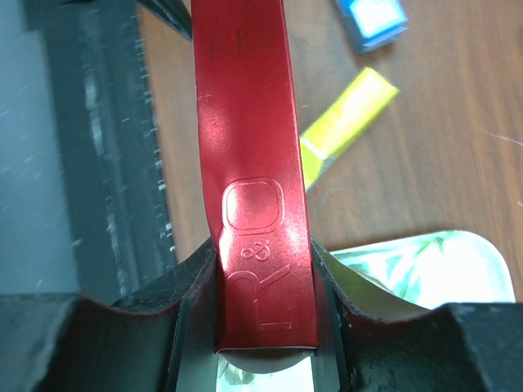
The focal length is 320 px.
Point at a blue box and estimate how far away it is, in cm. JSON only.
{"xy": [374, 22], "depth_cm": 27.7}
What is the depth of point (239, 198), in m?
0.118
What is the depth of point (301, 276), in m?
0.110
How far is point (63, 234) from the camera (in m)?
0.344
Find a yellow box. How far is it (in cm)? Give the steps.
Location: (369, 93)
Edges: (324, 113), (353, 140)
Size in pixels = sqrt((353 - 324)^2 + (140 - 113)^2) = 40 px
Physical size ≈ 3.5 cm
Depth = focal length * physical size / size in pixels = 320 * 3.5 / 40 = 28.0 cm
